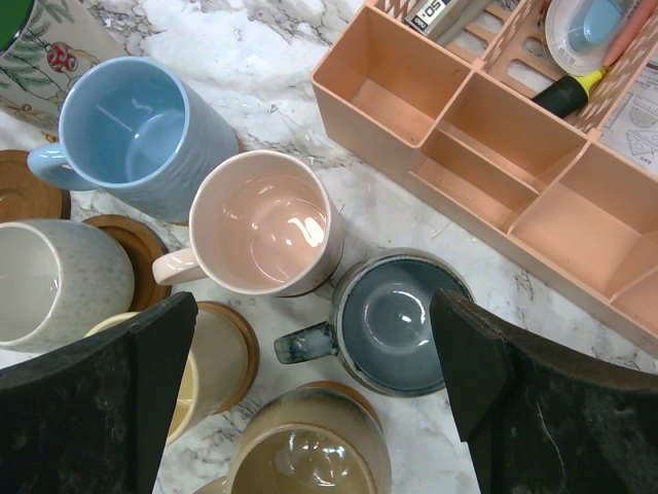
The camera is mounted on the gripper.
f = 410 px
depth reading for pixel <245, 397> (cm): 32.4
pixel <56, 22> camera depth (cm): 26.2
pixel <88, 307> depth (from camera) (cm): 26.5
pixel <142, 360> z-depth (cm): 10.5
